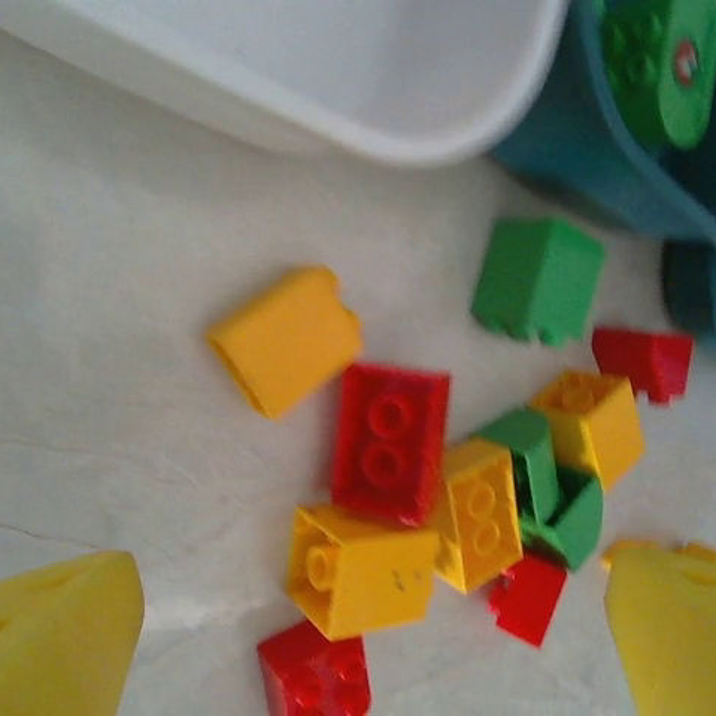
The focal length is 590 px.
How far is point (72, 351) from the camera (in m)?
0.16
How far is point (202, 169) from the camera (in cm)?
16.8
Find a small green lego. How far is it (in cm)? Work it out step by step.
Location: (572, 533)
Edges: (545, 550), (597, 478)
Size in pixels = sqrt((597 - 545)^2 + (550 - 478)^2) = 89 px
Actual size ≈ 3.7 cm
Distance = focal length * actual size / size in pixels = 590 * 3.7 / 89 = 24.5 cm
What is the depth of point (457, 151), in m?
0.13
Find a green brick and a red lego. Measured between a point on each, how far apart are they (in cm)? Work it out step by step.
Green brick: at (542, 269), depth ≈ 20.6 cm
Red lego: at (393, 421), depth ≈ 19.0 cm
Offset in the image plane ≈ 7.4 cm
Depth offset = 20.6 - 19.0 = 1.6 cm
Total distance = sqrt(offset in the image plane^2 + depth offset^2) = sqrt(7.4^2 + 1.6^2) = 7.6 cm
